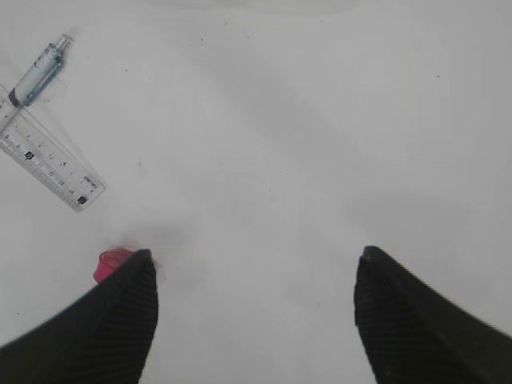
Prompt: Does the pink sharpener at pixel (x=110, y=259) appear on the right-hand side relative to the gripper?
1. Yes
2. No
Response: 2

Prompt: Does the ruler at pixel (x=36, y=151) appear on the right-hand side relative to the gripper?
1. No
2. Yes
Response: 1

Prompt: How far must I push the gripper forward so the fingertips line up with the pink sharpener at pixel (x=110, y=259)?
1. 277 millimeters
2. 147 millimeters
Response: 2

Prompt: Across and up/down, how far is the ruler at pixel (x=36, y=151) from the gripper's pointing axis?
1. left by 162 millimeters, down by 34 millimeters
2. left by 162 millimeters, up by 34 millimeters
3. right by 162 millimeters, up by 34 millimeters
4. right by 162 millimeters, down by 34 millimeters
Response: 1

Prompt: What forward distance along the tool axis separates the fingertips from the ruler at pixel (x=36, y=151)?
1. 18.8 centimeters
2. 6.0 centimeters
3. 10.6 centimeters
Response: 1

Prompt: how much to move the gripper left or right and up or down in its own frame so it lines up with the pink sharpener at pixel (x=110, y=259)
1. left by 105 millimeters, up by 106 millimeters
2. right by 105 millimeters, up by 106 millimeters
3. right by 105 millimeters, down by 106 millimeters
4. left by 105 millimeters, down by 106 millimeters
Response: 4

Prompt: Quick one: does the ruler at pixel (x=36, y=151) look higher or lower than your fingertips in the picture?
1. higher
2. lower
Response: 1

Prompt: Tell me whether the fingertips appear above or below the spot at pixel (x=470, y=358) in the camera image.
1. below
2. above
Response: 2

